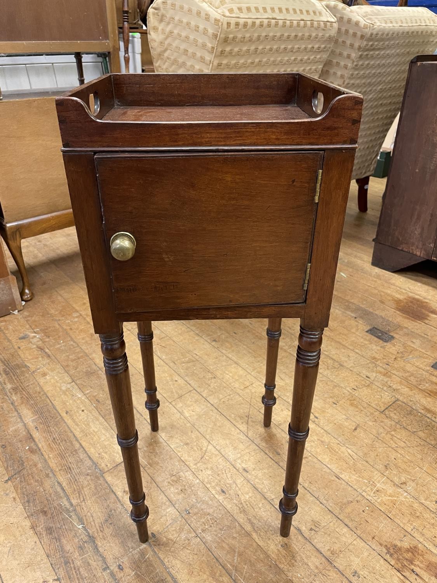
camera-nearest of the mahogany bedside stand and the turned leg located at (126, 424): the mahogany bedside stand
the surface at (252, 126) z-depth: 30.4 inches
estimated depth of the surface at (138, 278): 33.8 inches
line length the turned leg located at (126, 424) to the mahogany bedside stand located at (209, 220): 14.3 inches
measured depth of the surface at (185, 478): 48.1 inches
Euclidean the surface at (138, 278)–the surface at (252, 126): 9.8 inches
